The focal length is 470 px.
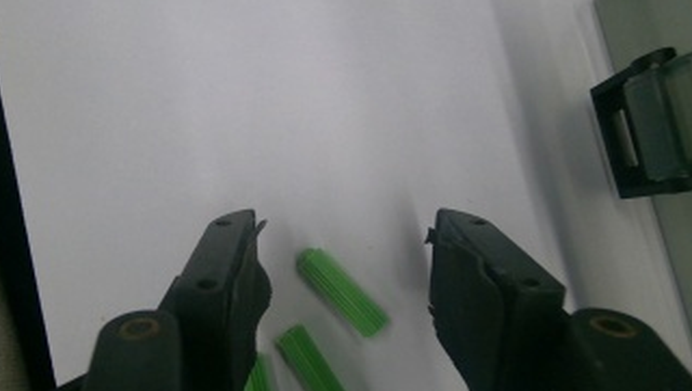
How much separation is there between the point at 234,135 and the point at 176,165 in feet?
0.055

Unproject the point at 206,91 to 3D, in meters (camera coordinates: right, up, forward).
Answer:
(-0.036, 0.026, 0.118)

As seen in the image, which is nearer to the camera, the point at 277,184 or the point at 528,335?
the point at 528,335

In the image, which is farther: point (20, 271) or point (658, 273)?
point (20, 271)

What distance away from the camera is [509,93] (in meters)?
0.120

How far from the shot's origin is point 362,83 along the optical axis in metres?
0.119

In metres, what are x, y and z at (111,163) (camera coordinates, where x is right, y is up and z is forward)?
(-0.061, 0.008, 0.117)

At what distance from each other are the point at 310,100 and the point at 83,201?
0.064 m

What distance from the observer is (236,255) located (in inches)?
3.03

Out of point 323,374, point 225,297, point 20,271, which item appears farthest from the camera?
point 20,271

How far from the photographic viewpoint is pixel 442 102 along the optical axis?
11.9 centimetres

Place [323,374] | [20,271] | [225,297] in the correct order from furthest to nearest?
[20,271] → [323,374] → [225,297]

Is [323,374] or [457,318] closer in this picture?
[457,318]

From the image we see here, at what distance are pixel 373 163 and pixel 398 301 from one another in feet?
0.113

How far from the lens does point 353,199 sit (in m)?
0.117

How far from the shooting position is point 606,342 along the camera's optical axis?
64 millimetres

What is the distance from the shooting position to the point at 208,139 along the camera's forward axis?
117 mm

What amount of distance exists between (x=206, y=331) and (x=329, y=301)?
0.172 ft

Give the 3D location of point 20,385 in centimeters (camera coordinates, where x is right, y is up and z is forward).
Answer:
(-11.3, -6.6, 15.0)

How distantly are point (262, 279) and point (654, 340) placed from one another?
0.076 m

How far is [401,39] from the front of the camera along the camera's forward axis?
12.1 cm

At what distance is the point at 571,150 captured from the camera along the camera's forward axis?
0.119 metres

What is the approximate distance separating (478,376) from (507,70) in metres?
0.076
